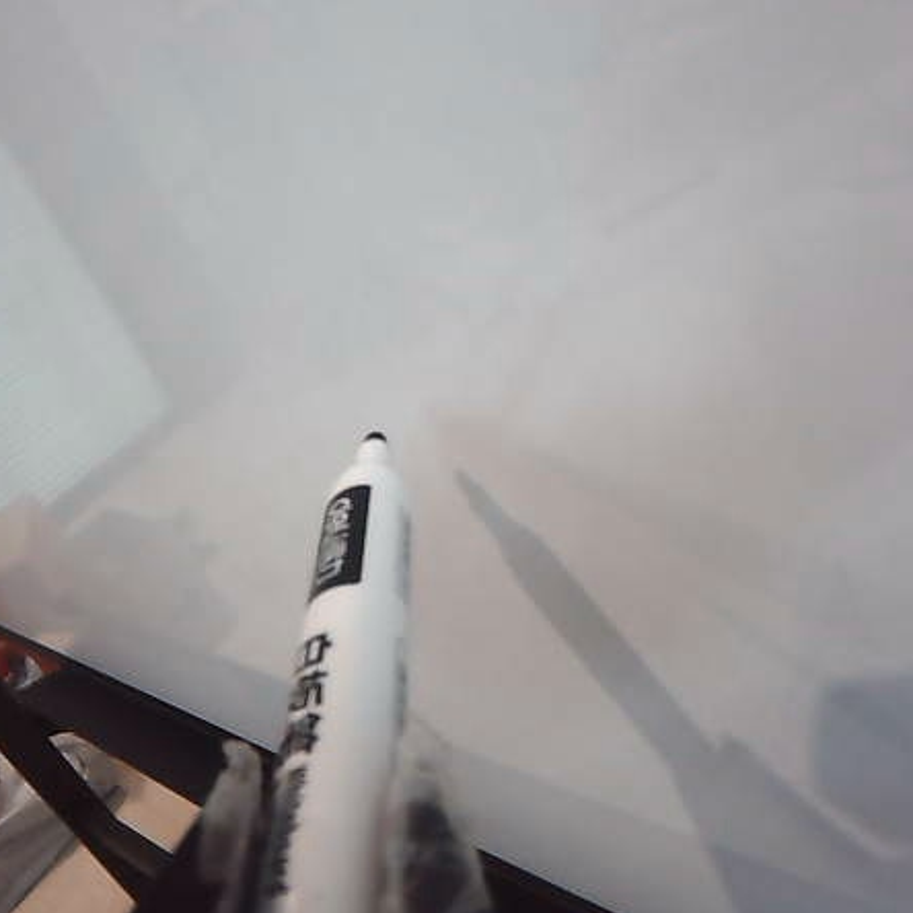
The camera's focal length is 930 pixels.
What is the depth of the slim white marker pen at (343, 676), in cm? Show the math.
Real span ~ 1.4 cm
Edge pixels: (294, 669), (404, 685)
Apparent span = sqrt((404 - 294)**2 + (685 - 669)**2) = 111 px
Depth = focal length * real span / apparent span = 930 * 1.4 / 111 = 11.7 cm
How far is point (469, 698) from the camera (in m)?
0.29
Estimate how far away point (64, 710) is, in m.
0.57
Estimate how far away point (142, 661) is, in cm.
50.6
